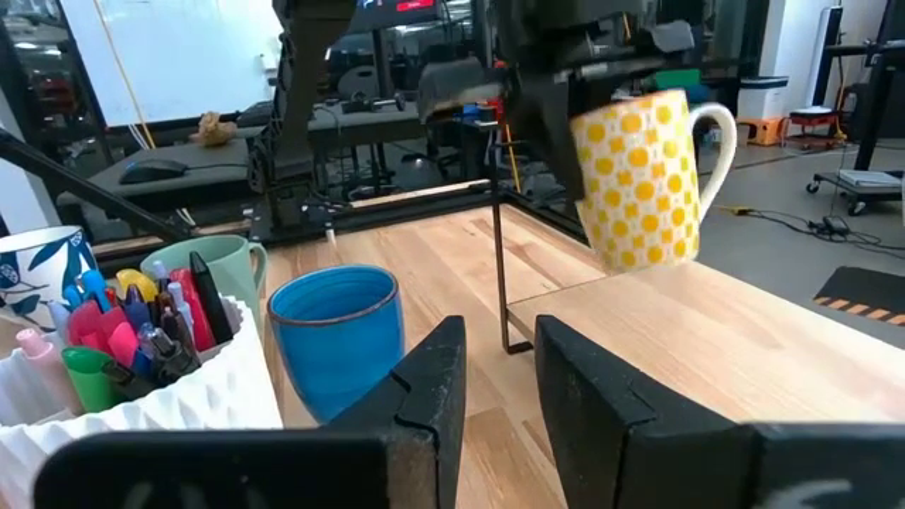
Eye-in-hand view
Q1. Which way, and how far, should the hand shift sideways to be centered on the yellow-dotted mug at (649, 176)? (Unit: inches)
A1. Right: 4.1 in

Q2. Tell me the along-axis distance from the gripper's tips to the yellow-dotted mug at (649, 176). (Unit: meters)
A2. 0.182 m

